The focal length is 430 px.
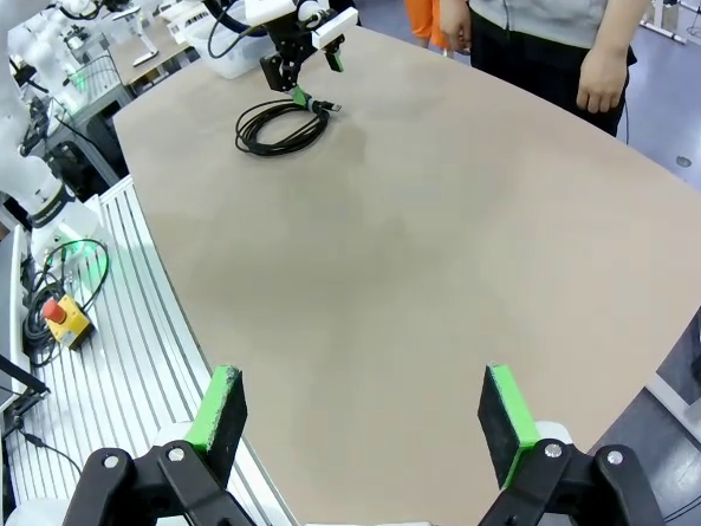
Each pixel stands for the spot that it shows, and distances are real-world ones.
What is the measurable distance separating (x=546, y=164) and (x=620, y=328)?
9.43 inches

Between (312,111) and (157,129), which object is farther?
(157,129)

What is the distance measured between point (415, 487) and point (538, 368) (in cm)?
15.6

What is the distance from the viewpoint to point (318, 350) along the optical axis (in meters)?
0.434

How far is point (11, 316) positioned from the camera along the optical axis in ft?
2.453

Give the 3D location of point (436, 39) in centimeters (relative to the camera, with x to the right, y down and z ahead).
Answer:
(42.6, -110.1, 189.1)

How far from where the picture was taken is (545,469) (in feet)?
0.271

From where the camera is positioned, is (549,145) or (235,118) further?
(235,118)

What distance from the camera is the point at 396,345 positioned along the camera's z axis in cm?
41.6

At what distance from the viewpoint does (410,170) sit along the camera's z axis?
0.557 meters

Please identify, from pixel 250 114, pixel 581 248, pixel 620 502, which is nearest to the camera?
pixel 620 502

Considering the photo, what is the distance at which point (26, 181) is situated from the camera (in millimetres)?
732

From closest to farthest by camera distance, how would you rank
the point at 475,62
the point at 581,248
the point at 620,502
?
the point at 620,502 < the point at 581,248 < the point at 475,62

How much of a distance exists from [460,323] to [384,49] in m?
0.619

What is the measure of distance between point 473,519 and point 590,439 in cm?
12.3

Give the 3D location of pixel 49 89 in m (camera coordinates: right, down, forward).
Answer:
(-1.367, -0.796, 1.492)

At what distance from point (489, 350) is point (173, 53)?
1.889 m

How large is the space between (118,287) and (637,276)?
2.896 ft

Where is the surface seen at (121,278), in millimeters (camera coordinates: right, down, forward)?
(-477, 31, 806)

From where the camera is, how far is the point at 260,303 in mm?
490

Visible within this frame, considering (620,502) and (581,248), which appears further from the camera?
(581,248)

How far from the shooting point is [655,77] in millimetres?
1865

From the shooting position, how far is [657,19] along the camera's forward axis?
2.153 meters
